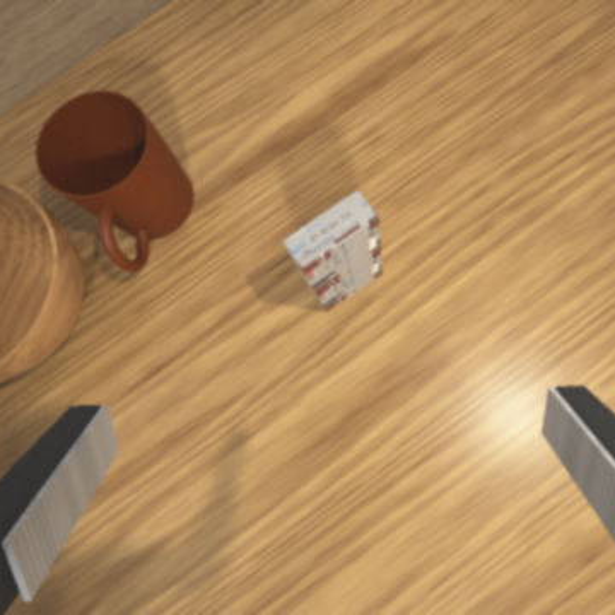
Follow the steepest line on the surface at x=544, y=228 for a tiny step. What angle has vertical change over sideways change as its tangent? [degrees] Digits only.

0

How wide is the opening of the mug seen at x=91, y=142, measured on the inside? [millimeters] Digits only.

83

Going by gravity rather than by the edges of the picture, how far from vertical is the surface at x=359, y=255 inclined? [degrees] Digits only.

0

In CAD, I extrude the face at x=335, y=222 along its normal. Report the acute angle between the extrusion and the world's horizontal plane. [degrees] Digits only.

90

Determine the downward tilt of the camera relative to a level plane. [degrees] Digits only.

74

